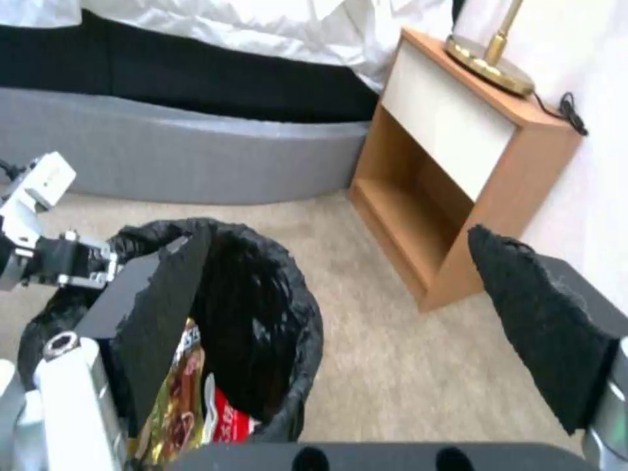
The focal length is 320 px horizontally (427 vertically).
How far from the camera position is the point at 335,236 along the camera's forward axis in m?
0.95

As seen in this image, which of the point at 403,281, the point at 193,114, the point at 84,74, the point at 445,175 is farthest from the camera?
the point at 445,175

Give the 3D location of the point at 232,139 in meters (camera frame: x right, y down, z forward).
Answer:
(-0.202, -0.177, 0.774)

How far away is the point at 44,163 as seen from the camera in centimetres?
31.1

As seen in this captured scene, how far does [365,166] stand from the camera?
1.05 m

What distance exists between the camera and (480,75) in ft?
2.48

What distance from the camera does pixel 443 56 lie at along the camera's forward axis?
761mm

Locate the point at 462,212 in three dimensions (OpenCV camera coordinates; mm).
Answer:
(488, -61, 1057)

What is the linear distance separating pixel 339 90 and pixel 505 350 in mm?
710

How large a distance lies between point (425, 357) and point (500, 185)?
0.35 meters

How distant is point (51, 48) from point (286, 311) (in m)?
0.58

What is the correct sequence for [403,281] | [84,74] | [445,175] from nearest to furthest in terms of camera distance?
[84,74] → [403,281] → [445,175]

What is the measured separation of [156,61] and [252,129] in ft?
0.76

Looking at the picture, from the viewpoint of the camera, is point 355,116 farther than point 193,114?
Yes

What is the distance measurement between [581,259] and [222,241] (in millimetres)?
906

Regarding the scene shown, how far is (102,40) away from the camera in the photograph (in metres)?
0.60

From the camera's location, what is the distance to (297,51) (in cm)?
76.1

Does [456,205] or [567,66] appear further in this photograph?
[456,205]

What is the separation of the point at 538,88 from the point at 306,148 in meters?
0.66

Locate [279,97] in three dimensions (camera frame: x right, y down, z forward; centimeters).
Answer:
(-9.1, -26.7, 81.0)

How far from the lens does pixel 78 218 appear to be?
69.2 cm

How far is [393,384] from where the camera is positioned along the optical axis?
69.7 cm
